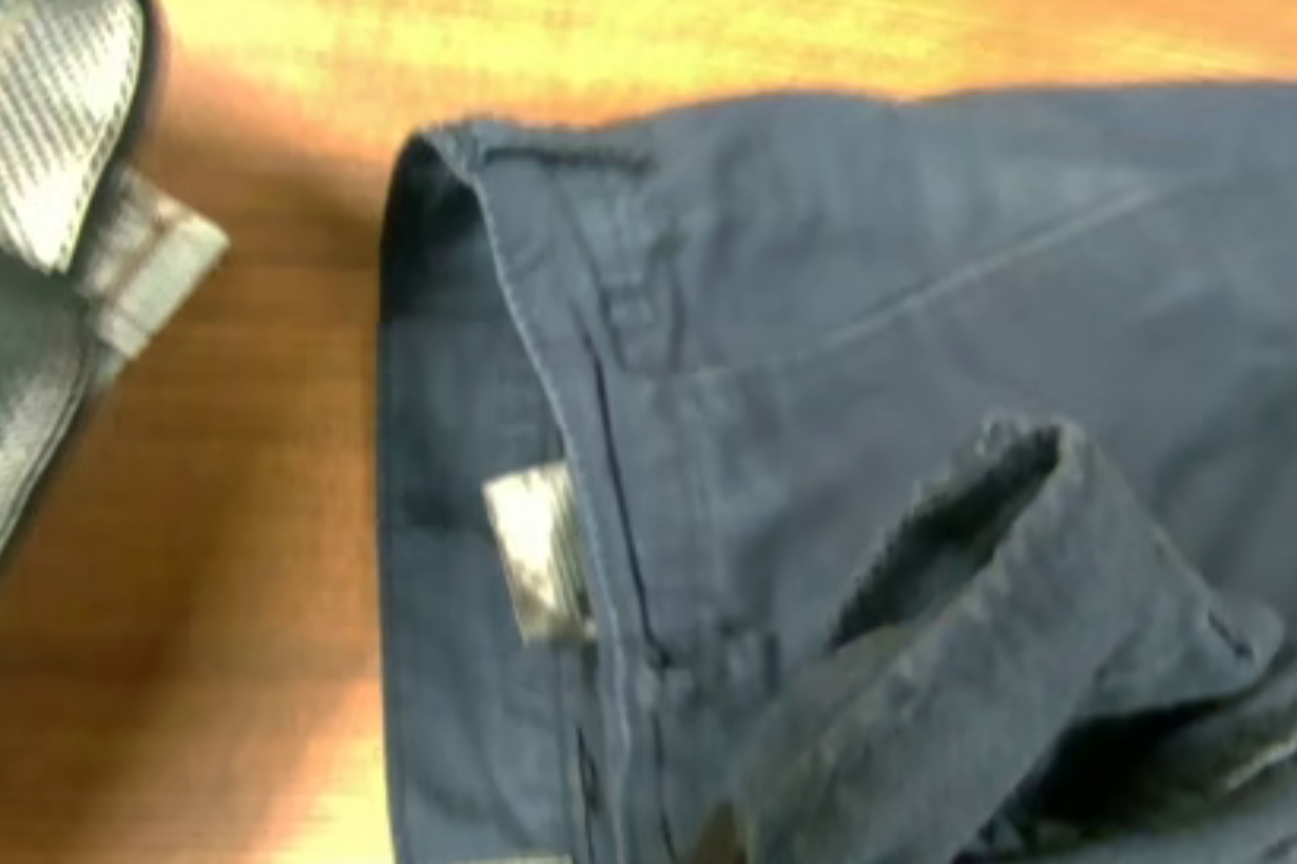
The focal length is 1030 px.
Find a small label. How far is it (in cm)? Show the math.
Pixel: (529, 536)
Opposite edges: (524, 471), (557, 638)
Apparent size = √((557 − 524)² + (638 − 471)²) = 170 px
Real size ≈ 3.9 cm
Distance = focal length × real size ÷ apparent size = 1030 × 3.9 ÷ 170 = 23.6 cm
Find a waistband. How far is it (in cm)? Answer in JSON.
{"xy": [466, 390], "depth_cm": 24.0}
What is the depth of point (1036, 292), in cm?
27.8
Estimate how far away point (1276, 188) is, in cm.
30.2
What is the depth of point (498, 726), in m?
0.228
